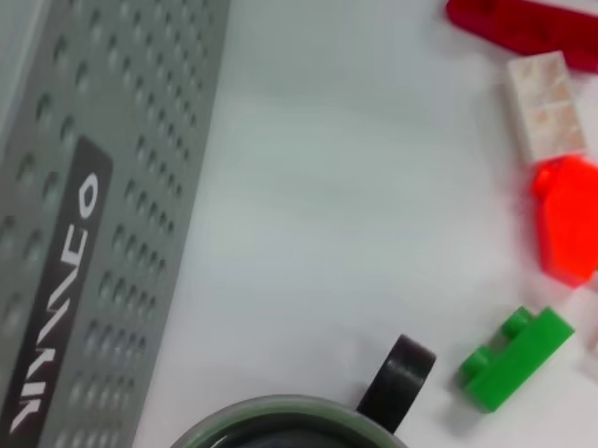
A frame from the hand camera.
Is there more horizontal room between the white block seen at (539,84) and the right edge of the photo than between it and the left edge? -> no
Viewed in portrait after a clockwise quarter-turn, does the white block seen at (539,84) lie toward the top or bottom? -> bottom
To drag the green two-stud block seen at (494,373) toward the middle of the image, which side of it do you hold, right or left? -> left
